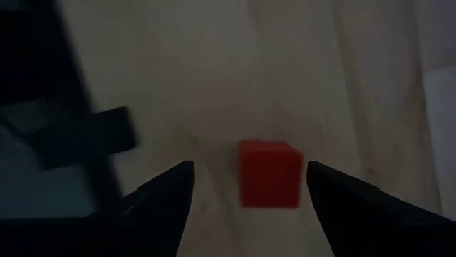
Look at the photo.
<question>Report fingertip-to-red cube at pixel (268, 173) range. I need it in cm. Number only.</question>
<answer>1.6</answer>
